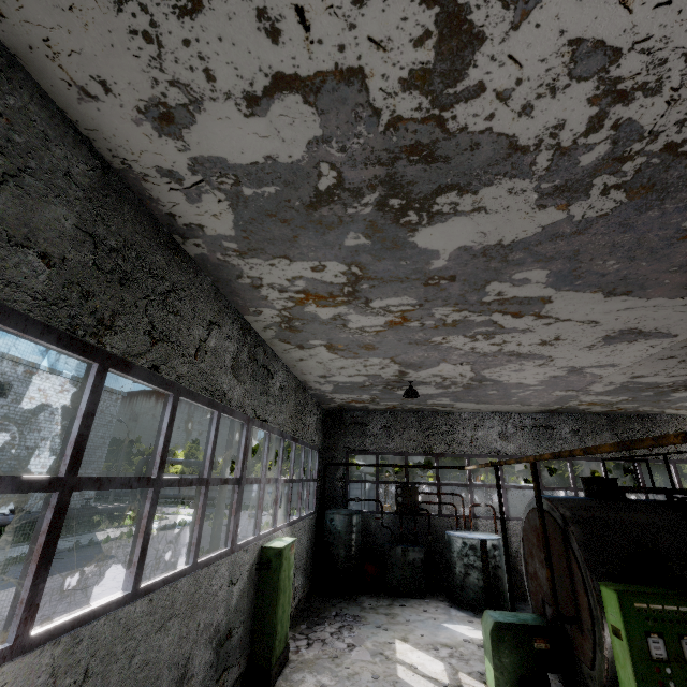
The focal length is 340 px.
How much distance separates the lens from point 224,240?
465cm

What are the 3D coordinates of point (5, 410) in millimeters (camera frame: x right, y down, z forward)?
(-23664, 4703, 24078)

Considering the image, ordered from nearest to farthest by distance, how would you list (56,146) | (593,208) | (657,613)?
(56,146) → (593,208) → (657,613)

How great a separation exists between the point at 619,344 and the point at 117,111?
372 inches

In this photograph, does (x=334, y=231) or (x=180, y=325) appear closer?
(x=334, y=231)

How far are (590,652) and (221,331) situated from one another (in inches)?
337

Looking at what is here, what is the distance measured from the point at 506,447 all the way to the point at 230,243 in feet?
47.3

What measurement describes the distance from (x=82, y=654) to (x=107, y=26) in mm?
5222

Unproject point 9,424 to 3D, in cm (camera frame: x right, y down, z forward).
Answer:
(-2364, 573, 2428)

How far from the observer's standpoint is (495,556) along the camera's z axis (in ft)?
38.9

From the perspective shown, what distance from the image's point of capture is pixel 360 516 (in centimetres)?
1368

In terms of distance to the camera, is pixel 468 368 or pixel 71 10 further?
pixel 468 368

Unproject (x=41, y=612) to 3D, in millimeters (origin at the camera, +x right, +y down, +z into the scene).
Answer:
(-9079, 8079, 10320)

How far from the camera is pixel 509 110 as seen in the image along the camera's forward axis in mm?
2895

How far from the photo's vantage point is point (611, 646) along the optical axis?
567cm

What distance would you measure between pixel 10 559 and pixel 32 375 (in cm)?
1580

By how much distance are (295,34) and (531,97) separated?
6.28 feet

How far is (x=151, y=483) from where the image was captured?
4191 millimetres

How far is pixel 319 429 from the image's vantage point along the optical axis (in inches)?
574

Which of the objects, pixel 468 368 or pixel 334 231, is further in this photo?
pixel 468 368

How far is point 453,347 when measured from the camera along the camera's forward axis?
8.05 m

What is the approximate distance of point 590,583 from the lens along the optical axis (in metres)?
6.08

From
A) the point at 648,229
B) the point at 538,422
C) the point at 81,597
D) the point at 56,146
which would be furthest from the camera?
the point at 538,422
